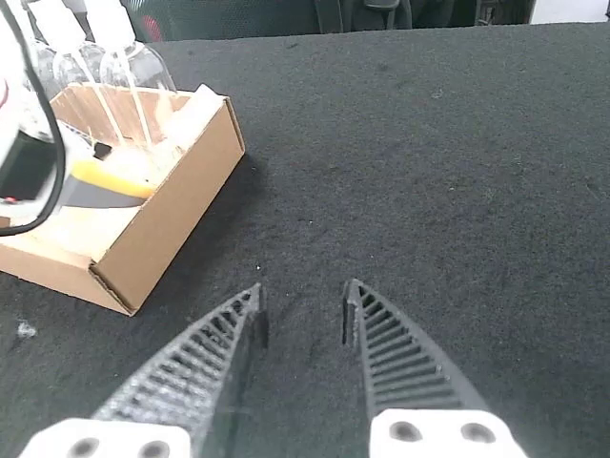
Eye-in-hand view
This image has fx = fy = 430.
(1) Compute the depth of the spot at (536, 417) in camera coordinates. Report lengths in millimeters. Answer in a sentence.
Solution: Relative to the camera, the spot at (536, 417) sits at a depth of 201 mm.
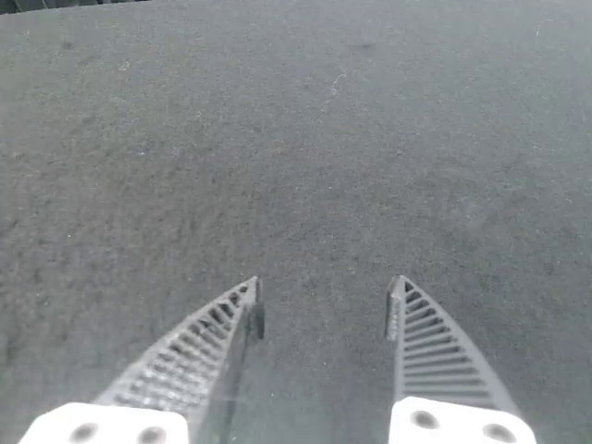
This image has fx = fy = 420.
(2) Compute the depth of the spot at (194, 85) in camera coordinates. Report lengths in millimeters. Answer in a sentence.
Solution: Relative to the camera, the spot at (194, 85) sits at a depth of 292 mm.
